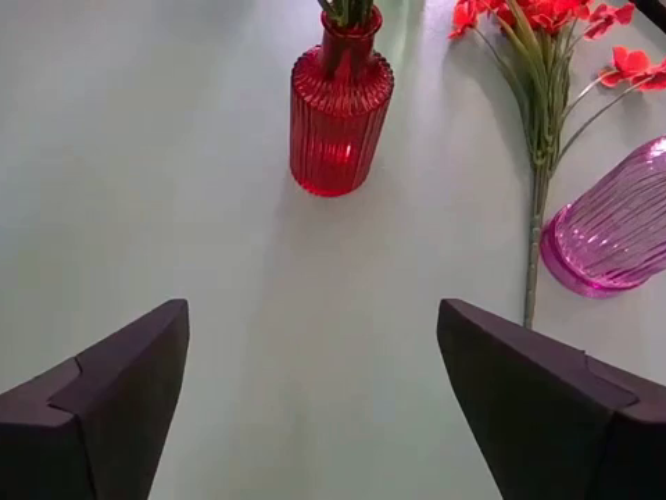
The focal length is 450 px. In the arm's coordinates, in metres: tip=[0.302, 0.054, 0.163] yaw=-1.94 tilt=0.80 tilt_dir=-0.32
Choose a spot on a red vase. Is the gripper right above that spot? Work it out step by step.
Red vase: at (342, 75)
Where the gripper would land: (315, 402)
Error right in the picture ≈ 0.017 m
Error up in the picture ≈ 0.157 m
Picture right, in the arm's axes = (cos(yaw), sin(yaw)) = (cos(-1.94), sin(-1.94)) = (-0.361, -0.933)
Picture up, in the arm's axes = (-sin(yaw), cos(yaw)) = (0.933, -0.361)
Move = error right × picture right + error up × picture up = 0.017 × (-0.361, -0.933) + 0.157 × (0.933, -0.361) = (0.140, -0.073) m
Goal = tip + move = (0.302, 0.054) + (0.140, -0.073) = (0.442, -0.019) m
Length of the move = √(0.140² + (-0.073)²) = 0.158 m
Lined up (within 0.02 m)? 0.158 ≥ 0.02, so no
